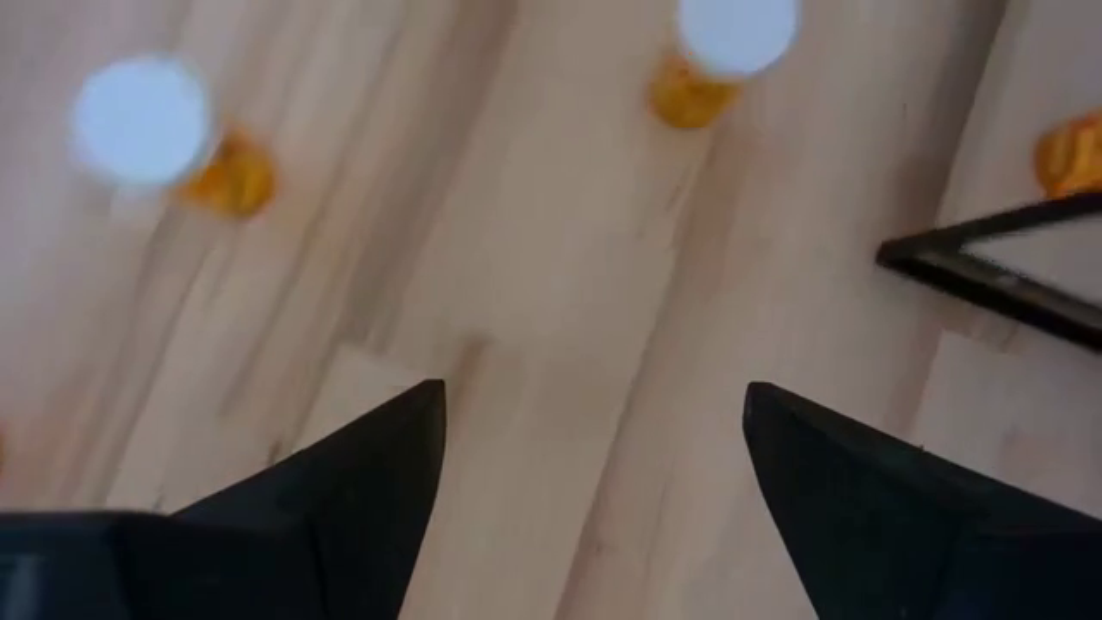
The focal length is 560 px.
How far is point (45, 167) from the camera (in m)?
0.251
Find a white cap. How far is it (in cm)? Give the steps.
Pixel: (736, 33)
Edges: (681, 38), (792, 38)
Size in the image = 792 - 681 = 111 px
Real size ≈ 4.2 cm
Depth = focal length · real size / size in the image = 560 · 4.2 / 111 = 21.2 cm
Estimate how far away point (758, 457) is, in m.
0.102
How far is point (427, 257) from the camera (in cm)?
26.1
